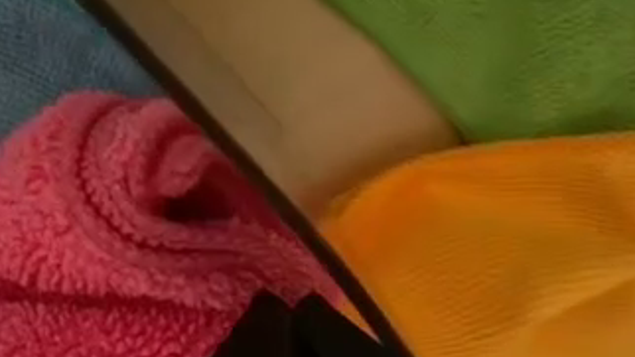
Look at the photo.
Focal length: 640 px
Operator: How far is it from the spot at pixel (127, 172) over to the spot at pixel (543, 190)?
A) 1.5 inches
B) 4.3 inches
C) 0.9 inches
D) 2.5 inches
Robot: B) 4.3 inches
Operator: Which is nearer to us in this shot, the spot at pixel (127, 172) or the spot at pixel (375, 68)?
A) the spot at pixel (127, 172)
B) the spot at pixel (375, 68)
Robot: A) the spot at pixel (127, 172)
Operator: What is the depth value of the spot at pixel (355, 192)?
A) 7.1 inches
B) 13.2 inches
C) 24.5 inches
D) 45.5 inches
Robot: A) 7.1 inches
Operator: What's the depth of the spot at pixel (478, 332) in this frame?
A) 3.2 inches
B) 6.5 inches
C) 13.4 inches
Robot: B) 6.5 inches
Operator: Roughly how far is the spot at pixel (482, 172) from the spot at pixel (375, 68) in the actual scene?
A) 0.8 inches
B) 1.1 inches
C) 1.6 inches
D) 2.3 inches
Robot: C) 1.6 inches
Operator: Based on this photo, what's the distance between the spot at pixel (600, 162) and the spot at pixel (478, 332)?
A) 2.0 inches
B) 1.3 inches
Robot: A) 2.0 inches
Operator: Estimate depth: the spot at pixel (543, 190).
A) 0.7 inches
B) 3.2 inches
C) 1.5 inches
D) 6.8 inches
Robot: D) 6.8 inches
